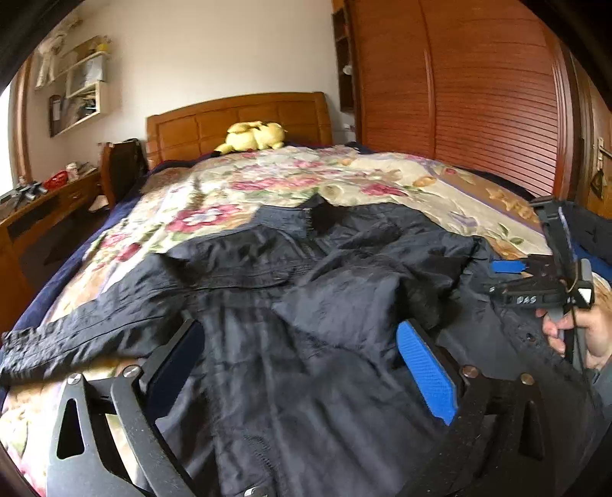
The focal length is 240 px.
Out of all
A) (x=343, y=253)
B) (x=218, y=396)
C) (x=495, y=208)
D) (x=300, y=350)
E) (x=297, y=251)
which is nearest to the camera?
(x=218, y=396)

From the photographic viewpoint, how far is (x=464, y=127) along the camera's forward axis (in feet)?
2.281

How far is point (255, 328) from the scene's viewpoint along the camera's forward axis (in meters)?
0.237

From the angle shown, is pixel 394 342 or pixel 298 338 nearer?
pixel 394 342

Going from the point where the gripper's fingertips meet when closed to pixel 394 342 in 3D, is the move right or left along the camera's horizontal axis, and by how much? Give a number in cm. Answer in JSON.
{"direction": "right", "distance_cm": 7.7}

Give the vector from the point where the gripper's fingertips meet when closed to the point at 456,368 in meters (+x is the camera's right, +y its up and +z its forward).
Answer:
(0.056, -0.005, -0.066)

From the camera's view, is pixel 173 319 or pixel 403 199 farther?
pixel 403 199

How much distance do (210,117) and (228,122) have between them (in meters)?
0.134

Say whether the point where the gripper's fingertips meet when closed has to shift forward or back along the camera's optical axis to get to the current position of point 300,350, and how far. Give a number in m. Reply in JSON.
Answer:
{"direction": "forward", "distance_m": 0.080}

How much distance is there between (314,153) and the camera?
1.295 m

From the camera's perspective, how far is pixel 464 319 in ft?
0.667

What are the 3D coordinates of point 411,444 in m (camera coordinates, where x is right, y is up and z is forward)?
(0.074, -0.124, 0.108)

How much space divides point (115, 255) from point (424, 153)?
1286 millimetres

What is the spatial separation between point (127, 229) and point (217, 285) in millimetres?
518

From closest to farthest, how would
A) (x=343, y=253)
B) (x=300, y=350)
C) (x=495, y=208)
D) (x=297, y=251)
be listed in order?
1. (x=300, y=350)
2. (x=343, y=253)
3. (x=297, y=251)
4. (x=495, y=208)

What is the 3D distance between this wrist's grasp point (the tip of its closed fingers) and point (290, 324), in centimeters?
11.8

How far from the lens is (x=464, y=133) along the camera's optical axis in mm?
705

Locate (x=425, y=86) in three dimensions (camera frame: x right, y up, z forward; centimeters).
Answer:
(59.9, 82.0, 78.8)

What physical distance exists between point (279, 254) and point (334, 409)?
0.252m

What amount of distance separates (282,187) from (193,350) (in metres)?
0.703

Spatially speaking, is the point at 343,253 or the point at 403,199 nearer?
the point at 343,253

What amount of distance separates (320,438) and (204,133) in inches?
68.08

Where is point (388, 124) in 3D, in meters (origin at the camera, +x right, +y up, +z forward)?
(0.512, 0.781, 1.160)

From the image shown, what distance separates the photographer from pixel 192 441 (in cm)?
12.5

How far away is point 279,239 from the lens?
0.396 metres

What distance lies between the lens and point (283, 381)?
18.0 cm

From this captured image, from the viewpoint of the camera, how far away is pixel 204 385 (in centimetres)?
17.5
